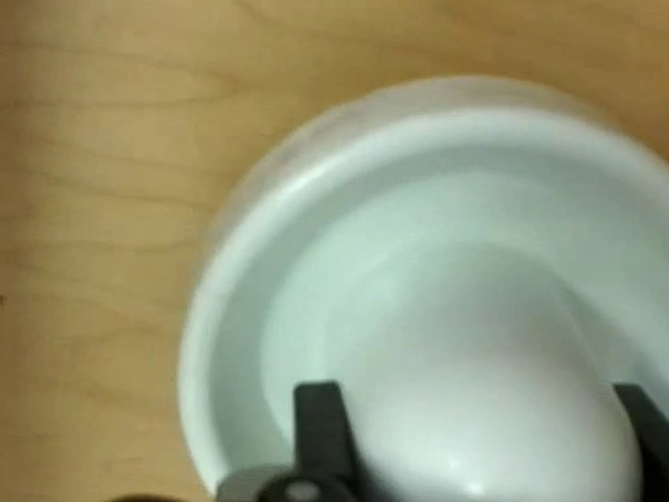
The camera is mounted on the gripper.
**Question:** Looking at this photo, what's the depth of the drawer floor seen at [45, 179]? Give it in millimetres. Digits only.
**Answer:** 206

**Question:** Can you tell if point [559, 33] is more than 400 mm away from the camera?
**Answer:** No.

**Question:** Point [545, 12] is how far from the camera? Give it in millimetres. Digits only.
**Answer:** 200

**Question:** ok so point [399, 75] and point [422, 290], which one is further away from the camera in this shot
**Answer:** point [399, 75]

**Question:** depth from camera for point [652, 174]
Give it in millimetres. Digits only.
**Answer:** 159

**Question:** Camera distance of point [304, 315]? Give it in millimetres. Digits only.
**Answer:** 175

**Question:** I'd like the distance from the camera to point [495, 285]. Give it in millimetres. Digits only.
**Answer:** 163

